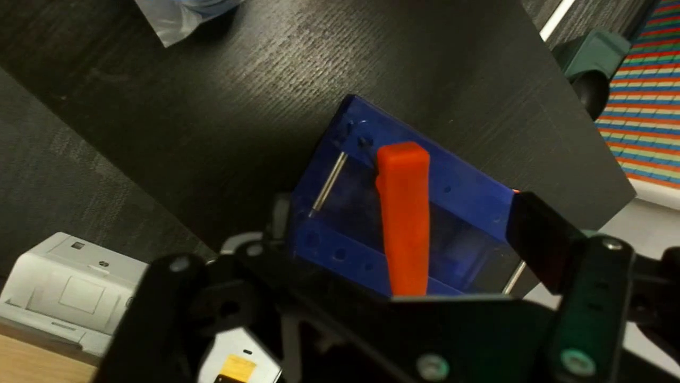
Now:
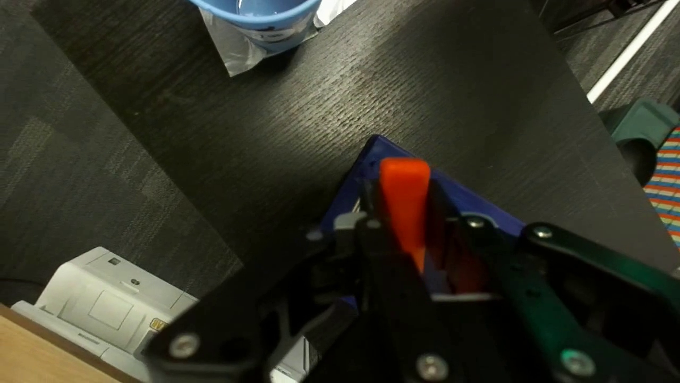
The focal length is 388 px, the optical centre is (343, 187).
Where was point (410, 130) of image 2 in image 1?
[368, 89]
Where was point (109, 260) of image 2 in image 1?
[72, 245]
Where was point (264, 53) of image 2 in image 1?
[200, 18]
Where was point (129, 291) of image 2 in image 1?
[99, 274]
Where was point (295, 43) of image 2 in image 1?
[234, 3]
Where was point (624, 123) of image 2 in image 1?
[578, 55]
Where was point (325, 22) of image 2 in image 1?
out of view
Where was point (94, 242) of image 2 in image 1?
[52, 228]
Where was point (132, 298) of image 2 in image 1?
[103, 281]
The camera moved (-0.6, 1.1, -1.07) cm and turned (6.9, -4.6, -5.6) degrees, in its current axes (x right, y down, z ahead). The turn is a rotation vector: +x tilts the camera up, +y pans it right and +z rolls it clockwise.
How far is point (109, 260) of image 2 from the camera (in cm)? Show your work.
Match in image 1: (72, 245)
Lens distortion: small
With the camera's turn undone = (72, 245) rotated by (-6.9, 4.6, 5.6) degrees = (105, 265)
Disparity in y = 265 - 260 = 5 px, too small to triangulate
Estimated depth ≈ 125.8 cm
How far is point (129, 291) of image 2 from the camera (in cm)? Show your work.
Match in image 1: (99, 274)
Lens distortion: small
With the camera's turn undone = (99, 274) rotated by (-6.9, 4.6, 5.6) degrees = (125, 296)
Disparity in y = 296 - 291 = 5 px, too small to triangulate
Estimated depth ≈ 118.0 cm
